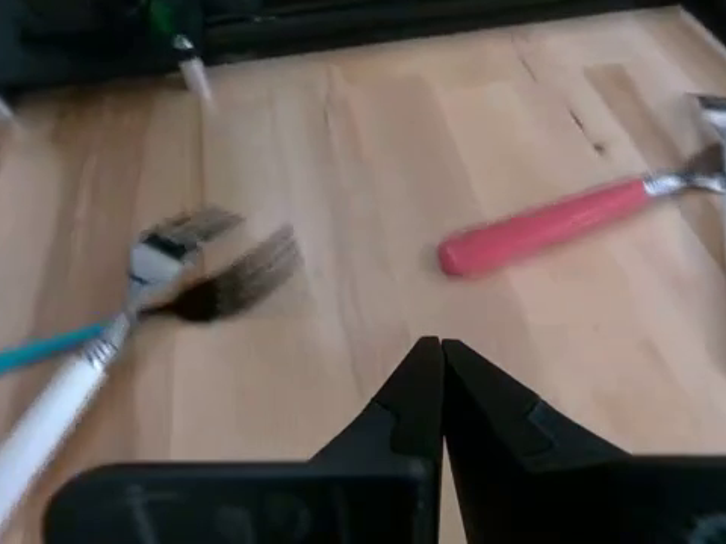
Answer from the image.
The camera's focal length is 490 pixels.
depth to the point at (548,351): 0.169 m
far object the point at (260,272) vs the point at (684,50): The point at (684,50)
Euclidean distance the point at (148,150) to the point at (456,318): 0.168 m
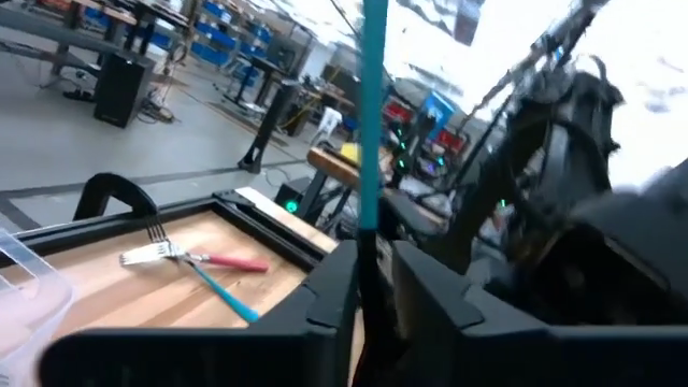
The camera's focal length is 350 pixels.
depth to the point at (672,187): 0.144 m
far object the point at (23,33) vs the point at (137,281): The point at (23,33)
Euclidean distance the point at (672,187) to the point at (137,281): 0.449 m
